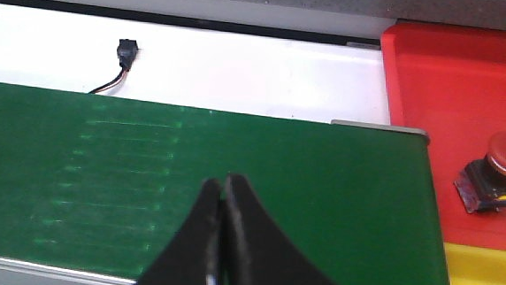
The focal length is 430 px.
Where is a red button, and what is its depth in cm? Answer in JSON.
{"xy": [497, 144], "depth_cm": 34.3}
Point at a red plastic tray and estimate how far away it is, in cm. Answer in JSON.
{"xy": [446, 71], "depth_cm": 49.4}
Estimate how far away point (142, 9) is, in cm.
54.9
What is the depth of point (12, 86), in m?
0.391
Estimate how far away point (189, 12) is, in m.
0.540
